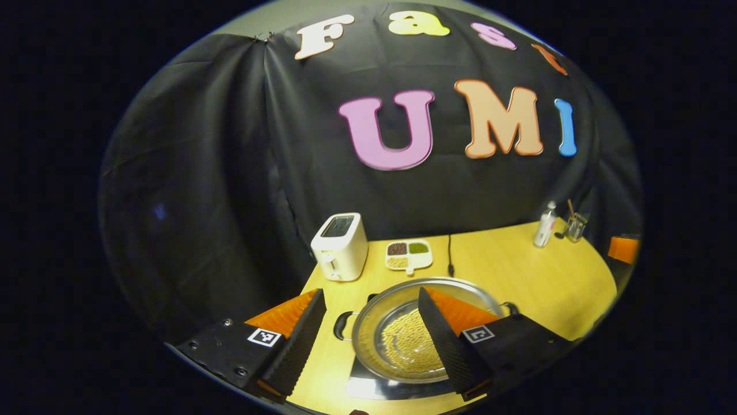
The distance of the round silver metal pot at column 397, row 340 from pixel column 475, row 236 is about 52 centimetres.
Pixel column 410, row 156 and pixel column 266, row 326 sit about 54 centimetres from each other.
The image puts the round silver metal pot at column 397, row 340 at a depth of 29 centimetres.
